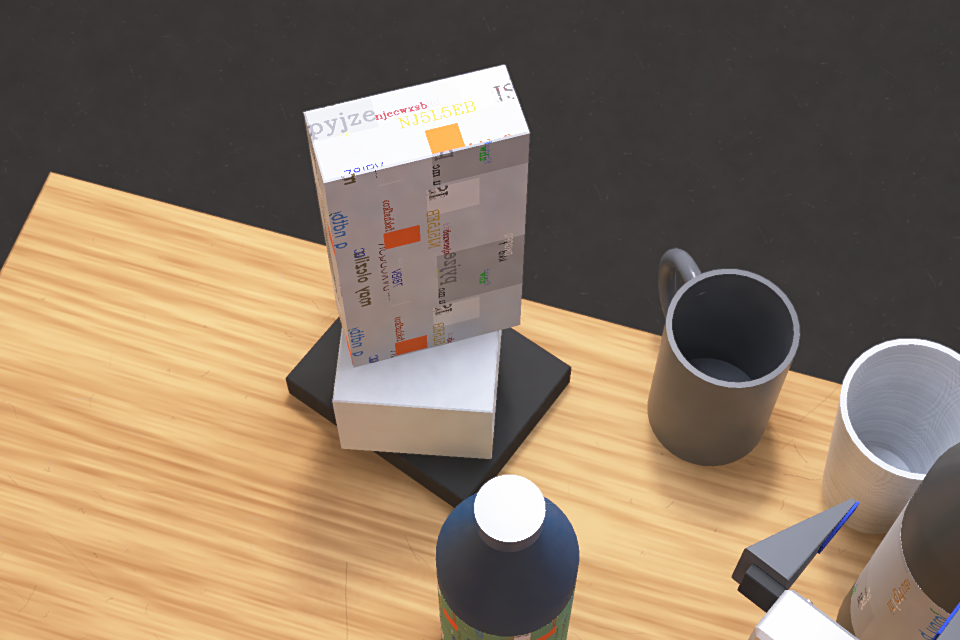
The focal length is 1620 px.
Which sits in front relative to the camera, the cup at <894, 425> or the box at <423, 212>?
The box.

Range to the bottle at <506, 565> in millimetres?
699 mm.

Determine the distance from the bottle at <506, 565> to the cup at <894, 425>. In millimetres, please.
283 mm.

Is the spot at <947, 615> out past 500 mm from the camera? Yes or no?
Yes.

Assess if the spot at <423, 225> is at a larger distance from the camera than the mug at <724, 346>. Yes or no?
No.

How far back from the lens is the spot at <28, 74> in millimetres?
2169 mm.

Is the spot at <351, 429> more in the foreground than the spot at <144, 111>? Yes or no?
Yes.

Would you say the spot at <697, 417> lies more than 400 mm from where the camera is? Yes or no?
Yes.

